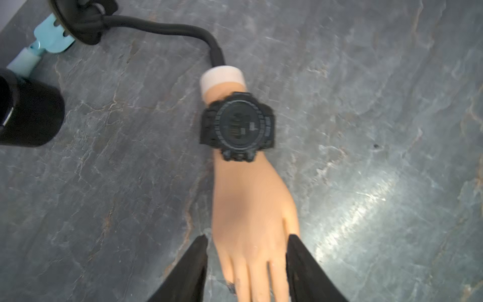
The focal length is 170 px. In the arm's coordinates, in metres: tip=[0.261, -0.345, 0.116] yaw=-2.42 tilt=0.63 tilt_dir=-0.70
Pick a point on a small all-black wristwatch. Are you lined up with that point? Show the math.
Small all-black wristwatch: pixel (237, 120)
Where the gripper would land if lowered vertically: (250, 220)
Gap right in the picture ≈ -0.008 m
Gap up in the picture ≈ 0.077 m
Picture right, in the arm's axes = (cos(yaw), sin(yaw)) = (cos(-2.42), sin(-2.42)) = (-0.751, -0.661)
Picture up, in the arm's axes = (-sin(yaw), cos(yaw)) = (0.661, -0.751)
Move = gap right × picture right + gap up × picture up = -0.008 × (-0.751, -0.661) + 0.077 × (0.661, -0.751) = (0.057, -0.053) m
New position = tip + move = (0.261, -0.345) + (0.057, -0.053) = (0.318, -0.398) m
Distance to move = √(0.057² + (-0.053)²) = 0.078 m
Lined up (within 0.02 m)? 0.078 ≥ 0.02, so no
